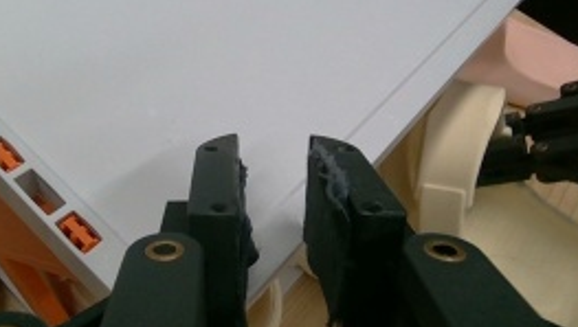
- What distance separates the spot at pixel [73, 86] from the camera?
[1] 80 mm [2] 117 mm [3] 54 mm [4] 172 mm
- 2
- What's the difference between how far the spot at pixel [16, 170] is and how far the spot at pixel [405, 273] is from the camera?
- 24 mm.
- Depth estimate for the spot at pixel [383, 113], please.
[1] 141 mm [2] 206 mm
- 1
